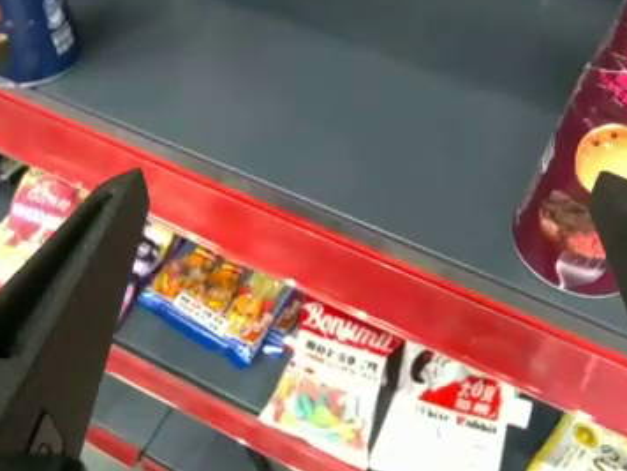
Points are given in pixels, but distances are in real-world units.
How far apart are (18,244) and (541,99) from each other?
0.67m

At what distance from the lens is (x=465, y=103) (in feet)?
1.18

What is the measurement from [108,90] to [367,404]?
440 mm

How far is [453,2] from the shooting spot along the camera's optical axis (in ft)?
1.41

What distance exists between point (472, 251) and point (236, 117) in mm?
156

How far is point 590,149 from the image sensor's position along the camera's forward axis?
21.9 cm

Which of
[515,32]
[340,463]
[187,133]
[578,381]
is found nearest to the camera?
[578,381]

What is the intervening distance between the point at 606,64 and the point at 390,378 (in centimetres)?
51.0

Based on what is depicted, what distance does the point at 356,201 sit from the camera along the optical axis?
0.31 metres

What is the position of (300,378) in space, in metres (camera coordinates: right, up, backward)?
(-0.014, -0.161, -0.665)

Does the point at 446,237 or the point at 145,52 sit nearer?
the point at 446,237

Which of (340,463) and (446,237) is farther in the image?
(340,463)

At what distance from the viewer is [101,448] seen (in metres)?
1.03

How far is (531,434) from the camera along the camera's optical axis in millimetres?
649

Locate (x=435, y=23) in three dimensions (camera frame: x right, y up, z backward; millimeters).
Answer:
(88, 152, -413)

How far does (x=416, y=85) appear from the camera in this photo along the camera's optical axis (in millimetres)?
368

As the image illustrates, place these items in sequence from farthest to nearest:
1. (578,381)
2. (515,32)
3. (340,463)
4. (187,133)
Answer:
(340,463) → (515,32) → (187,133) → (578,381)

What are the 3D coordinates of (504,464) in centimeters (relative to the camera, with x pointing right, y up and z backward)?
(20.5, -24.4, -63.0)

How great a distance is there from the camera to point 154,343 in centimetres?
70.6

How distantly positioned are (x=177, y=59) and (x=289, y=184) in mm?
131

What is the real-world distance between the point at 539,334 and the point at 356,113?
0.16m

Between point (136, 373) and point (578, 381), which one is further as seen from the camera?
point (136, 373)

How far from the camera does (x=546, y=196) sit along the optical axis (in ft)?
0.83
